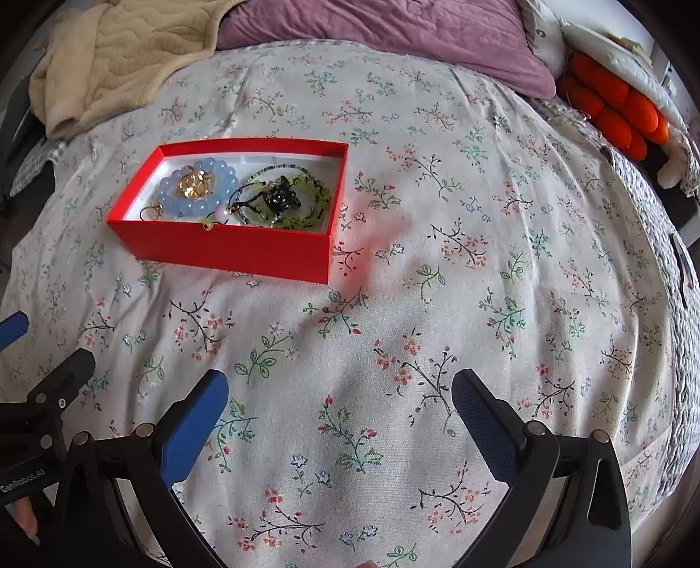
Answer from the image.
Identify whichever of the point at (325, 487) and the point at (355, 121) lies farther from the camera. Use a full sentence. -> Between the point at (325, 487) and the point at (355, 121), the more distant from the lens is the point at (355, 121).
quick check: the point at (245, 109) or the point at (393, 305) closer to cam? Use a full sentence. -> Between the point at (245, 109) and the point at (393, 305), the one closer to the camera is the point at (393, 305).
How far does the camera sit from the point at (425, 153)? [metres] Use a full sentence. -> The depth of the point at (425, 153) is 0.247 meters.
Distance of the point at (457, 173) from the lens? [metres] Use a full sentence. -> The depth of the point at (457, 173) is 0.240 meters.
